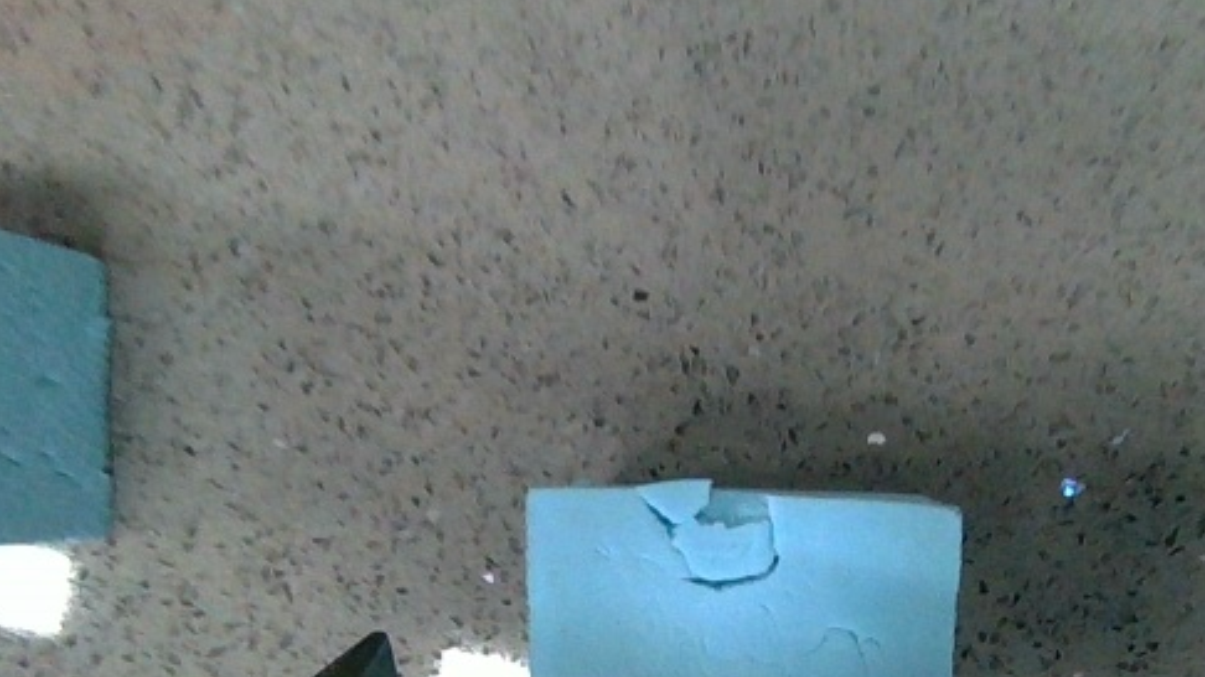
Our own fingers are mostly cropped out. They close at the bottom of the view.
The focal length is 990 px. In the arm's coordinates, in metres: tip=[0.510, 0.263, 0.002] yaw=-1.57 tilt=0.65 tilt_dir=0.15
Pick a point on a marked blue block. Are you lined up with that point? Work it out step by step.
Marked blue block: pixel (740, 650)
Where the gripper would land, going straight down: (784, 635)
Error right in the picture ≈ -0.006 m
Error up in the picture ≈ -0.003 m
Picture right, in the arm's axes = (cos(yaw), sin(yaw)) = (cos(-1.57), sin(-1.57)) = (0.001, -1.000)
Picture up, in the arm's axes = (-sin(yaw), cos(yaw)) = (1.000, 0.001)
Move = error right * picture right + error up * picture up = -0.006 * (0.001, -1.000) + (-0.003) * (1.000, 0.001) = (-0.003, 0.006) m
Target = tip + move = (0.510, 0.263) + (-0.003, 0.006) = (0.507, 0.269) m
Length of the move = sqrt((-0.003)^2 + 0.006^2) = 0.007 m
Lined up (within 0.02 m)? 0.007 < 0.02, so yes
